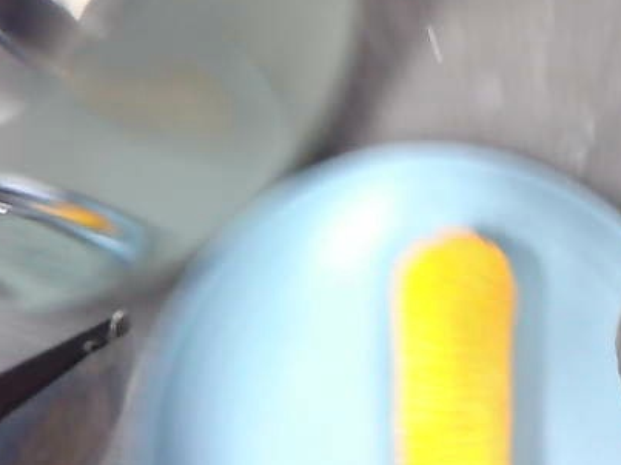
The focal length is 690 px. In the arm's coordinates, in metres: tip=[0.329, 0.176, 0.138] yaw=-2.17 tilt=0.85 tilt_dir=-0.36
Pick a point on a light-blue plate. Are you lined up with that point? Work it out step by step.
Light-blue plate: at (265, 454)
Spot straight below the gripper: (453, 407)
Error right in the image ≈ -0.076 m
Error up in the image ≈ -0.009 m
Image right, in the arm's axes = (cos(yaw), sin(yaw)) = (cos(-2.17), sin(-2.17)) = (-0.564, -0.826)
Image up, in the arm's axes = (-sin(yaw), cos(yaw)) = (0.826, -0.564)
Move = error right × image right + error up × image up = -0.076 × (-0.564, -0.826) + (-0.009) × (0.826, -0.564) = (0.035, 0.068) m
Target = tip + move = (0.329, 0.176) + (0.035, 0.068) = (0.364, 0.244) m
Distance to move = √(0.035² + 0.068²) = 0.076 m
Lined up (within 0.02 m)? 0.076 ≥ 0.02, so no
